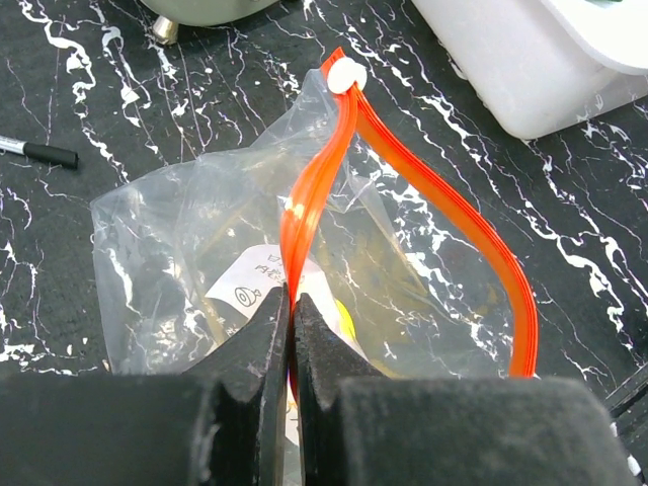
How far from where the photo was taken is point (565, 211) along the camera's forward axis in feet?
1.479

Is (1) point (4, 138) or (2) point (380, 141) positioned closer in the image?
(2) point (380, 141)

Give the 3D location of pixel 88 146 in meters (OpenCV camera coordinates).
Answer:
(-0.203, -0.084, 0.364)

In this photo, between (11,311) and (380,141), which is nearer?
(380,141)

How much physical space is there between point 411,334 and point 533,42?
0.885 feet

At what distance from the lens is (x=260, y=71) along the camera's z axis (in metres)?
0.433

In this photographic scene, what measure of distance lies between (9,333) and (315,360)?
1.024 feet

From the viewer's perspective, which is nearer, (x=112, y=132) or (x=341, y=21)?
(x=112, y=132)

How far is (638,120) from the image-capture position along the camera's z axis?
523mm

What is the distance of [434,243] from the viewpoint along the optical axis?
404 mm

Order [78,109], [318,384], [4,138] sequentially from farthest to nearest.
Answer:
[78,109] > [4,138] > [318,384]

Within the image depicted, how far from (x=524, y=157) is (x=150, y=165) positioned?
37.1 centimetres

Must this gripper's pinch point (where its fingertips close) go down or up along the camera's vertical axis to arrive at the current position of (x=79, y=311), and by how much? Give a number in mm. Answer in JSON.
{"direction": "down", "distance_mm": 31}

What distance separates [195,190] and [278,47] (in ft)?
0.618

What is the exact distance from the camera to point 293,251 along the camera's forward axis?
135 mm

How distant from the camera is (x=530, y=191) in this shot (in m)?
0.450

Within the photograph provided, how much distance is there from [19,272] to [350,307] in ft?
0.849

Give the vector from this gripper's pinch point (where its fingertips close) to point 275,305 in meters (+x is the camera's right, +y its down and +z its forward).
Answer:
(-0.003, -0.002, -0.022)

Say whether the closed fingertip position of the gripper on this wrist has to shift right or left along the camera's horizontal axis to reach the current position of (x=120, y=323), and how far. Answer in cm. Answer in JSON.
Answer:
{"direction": "left", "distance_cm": 14.2}

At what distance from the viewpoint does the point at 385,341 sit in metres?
0.360

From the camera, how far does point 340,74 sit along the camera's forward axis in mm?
190

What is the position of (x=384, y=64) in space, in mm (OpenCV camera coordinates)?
(63, -190, 471)

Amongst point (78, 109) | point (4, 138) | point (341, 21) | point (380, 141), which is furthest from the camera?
point (341, 21)

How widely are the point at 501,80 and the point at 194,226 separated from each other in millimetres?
324

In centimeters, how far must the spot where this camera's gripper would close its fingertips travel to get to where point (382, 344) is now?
22.6

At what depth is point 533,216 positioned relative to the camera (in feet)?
1.441

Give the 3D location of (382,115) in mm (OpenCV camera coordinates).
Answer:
(58, -128, 445)
